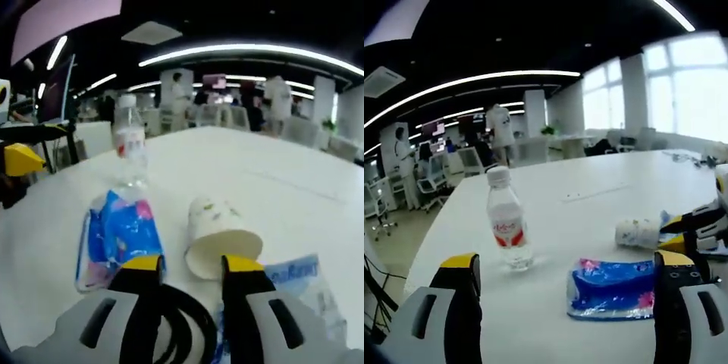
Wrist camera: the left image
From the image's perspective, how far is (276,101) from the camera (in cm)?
181.9

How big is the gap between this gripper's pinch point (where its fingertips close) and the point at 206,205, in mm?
49

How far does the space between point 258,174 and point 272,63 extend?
553.2cm

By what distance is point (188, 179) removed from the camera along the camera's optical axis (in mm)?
341

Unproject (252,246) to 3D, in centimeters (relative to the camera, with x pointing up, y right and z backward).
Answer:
(-5.7, 6.1, -12.3)

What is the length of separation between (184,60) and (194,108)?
3.215 metres

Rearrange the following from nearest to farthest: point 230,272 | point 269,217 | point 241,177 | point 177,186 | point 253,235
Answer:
point 230,272, point 253,235, point 269,217, point 177,186, point 241,177

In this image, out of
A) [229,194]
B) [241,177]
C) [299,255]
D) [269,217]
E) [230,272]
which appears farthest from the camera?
[241,177]

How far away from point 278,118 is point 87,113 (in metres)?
5.508

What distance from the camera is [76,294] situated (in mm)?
112

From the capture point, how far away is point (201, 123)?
2.847 metres

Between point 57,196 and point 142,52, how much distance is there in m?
5.008

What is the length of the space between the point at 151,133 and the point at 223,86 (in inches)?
84.19

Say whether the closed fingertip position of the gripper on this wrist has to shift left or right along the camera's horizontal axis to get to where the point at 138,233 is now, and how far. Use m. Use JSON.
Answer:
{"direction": "left", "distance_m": 0.072}

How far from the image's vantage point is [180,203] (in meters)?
0.265

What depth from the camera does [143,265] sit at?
91 mm

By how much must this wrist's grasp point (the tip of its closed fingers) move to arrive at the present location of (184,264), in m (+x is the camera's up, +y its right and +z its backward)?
(-0.033, -0.015, -0.035)

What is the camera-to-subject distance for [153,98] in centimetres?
512.6

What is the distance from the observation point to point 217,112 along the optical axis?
2.897m

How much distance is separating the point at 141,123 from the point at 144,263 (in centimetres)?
25.7

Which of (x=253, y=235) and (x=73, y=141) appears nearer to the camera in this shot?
(x=253, y=235)

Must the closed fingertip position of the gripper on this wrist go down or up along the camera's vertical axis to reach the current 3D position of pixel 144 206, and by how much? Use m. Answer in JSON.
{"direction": "up", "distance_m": 0.022}

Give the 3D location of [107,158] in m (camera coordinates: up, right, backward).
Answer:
(0.076, -0.244, -0.482)

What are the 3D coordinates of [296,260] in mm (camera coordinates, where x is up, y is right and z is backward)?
(-78, 112, -115)

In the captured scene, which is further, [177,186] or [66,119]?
[66,119]

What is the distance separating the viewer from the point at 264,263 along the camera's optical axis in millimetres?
149

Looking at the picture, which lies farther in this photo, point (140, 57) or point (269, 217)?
point (140, 57)
